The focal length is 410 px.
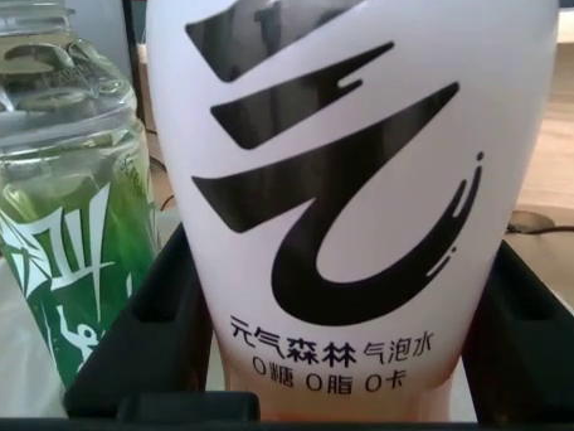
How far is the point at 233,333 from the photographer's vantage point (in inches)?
3.13

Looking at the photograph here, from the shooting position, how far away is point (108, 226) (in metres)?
0.162

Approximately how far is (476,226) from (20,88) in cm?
14.2

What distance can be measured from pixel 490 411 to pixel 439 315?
2.9 cm

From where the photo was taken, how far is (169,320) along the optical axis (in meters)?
0.085

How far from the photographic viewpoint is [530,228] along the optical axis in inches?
14.13

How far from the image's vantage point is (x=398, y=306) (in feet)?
0.219

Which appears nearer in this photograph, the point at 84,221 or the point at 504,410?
the point at 504,410

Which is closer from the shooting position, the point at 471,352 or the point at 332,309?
the point at 332,309

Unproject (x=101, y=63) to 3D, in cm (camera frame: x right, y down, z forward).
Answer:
(-6.9, -5.6, 15.5)

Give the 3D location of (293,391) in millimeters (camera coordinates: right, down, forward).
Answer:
(1, 34, 80)

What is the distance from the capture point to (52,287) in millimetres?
165

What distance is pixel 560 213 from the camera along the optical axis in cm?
37.8

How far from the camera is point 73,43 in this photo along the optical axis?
5.82 inches

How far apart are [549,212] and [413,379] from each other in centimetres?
37.9

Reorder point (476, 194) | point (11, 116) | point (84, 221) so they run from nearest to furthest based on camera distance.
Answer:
point (476, 194), point (11, 116), point (84, 221)

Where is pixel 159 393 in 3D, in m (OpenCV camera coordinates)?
(-0.020, 0.027, 0.064)

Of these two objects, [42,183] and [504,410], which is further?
[42,183]

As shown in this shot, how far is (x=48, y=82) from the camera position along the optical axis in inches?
5.45

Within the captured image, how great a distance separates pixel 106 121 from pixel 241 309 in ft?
0.359

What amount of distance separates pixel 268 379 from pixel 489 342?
4.6cm

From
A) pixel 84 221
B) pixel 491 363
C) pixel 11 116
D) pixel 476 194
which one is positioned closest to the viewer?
pixel 476 194
